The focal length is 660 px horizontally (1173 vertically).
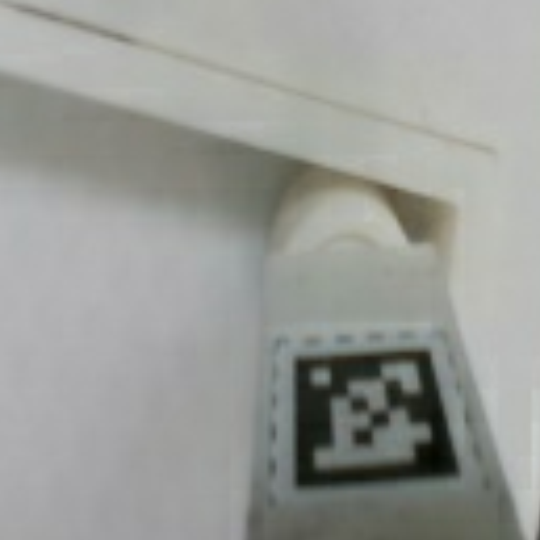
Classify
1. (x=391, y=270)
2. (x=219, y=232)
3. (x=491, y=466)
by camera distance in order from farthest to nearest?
1. (x=219, y=232)
2. (x=391, y=270)
3. (x=491, y=466)

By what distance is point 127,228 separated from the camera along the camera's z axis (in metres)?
0.15

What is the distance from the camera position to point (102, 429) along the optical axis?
16.1 centimetres

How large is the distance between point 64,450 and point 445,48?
102 millimetres

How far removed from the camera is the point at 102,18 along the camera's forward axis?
12.2 centimetres

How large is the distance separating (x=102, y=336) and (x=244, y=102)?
0.06 metres

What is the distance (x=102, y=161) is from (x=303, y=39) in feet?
0.17

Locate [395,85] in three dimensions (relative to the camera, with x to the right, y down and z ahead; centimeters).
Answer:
(2.4, -2.0, 12.4)

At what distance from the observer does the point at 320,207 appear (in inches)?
5.13

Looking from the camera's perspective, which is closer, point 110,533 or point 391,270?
point 391,270

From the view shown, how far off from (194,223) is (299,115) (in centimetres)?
3.9

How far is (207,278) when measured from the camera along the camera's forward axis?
0.16 meters

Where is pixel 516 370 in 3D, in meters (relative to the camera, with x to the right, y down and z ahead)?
(0.051, 0.012, 0.131)

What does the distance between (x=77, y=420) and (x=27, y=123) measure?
1.57 inches

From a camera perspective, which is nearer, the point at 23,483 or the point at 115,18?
the point at 115,18

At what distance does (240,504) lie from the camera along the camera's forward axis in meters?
0.16

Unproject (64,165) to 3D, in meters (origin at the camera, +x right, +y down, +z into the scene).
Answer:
(-0.045, -0.013, 0.152)

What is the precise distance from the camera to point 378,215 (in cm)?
12.8

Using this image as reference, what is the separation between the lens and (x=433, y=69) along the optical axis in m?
0.12

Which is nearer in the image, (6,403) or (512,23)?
(512,23)

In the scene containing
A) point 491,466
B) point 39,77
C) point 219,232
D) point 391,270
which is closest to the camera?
point 491,466

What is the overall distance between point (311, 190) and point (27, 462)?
7.9 centimetres

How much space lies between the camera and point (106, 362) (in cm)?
15.9
